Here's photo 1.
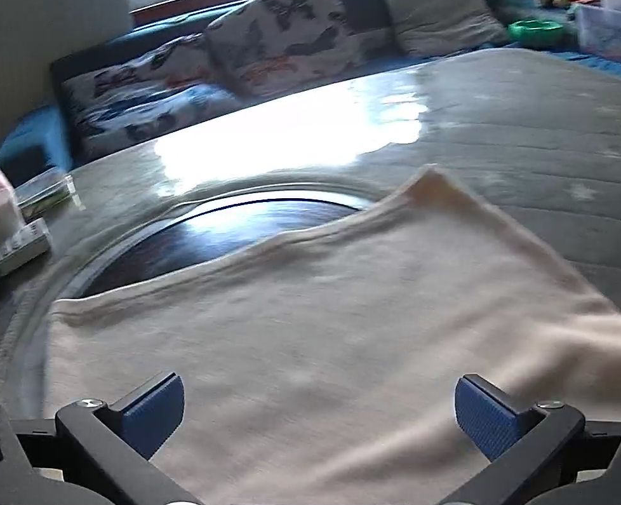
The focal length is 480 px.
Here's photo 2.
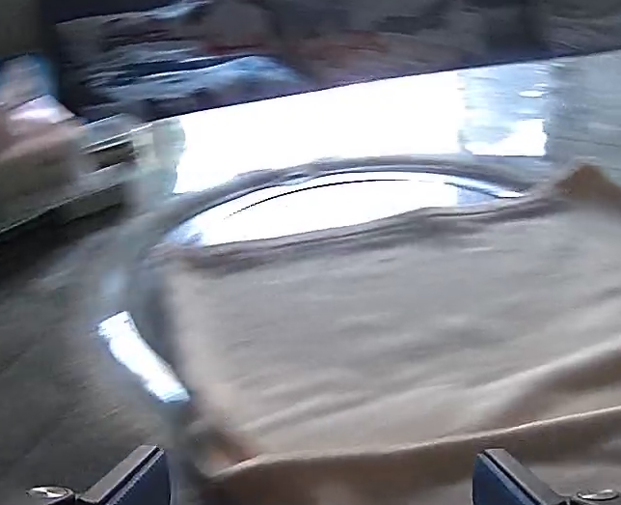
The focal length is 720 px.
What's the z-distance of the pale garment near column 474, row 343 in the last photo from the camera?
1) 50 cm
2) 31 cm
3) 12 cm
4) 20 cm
2) 31 cm
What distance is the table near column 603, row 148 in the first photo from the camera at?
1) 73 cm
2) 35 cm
2) 35 cm
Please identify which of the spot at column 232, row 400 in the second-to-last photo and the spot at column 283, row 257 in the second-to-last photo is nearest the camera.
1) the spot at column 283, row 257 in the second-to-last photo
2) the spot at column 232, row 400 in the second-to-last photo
2) the spot at column 232, row 400 in the second-to-last photo
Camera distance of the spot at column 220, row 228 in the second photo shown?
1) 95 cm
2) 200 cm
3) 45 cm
3) 45 cm
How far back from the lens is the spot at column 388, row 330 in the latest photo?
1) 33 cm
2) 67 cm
1) 33 cm
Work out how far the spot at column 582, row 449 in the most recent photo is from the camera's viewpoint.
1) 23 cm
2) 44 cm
1) 23 cm
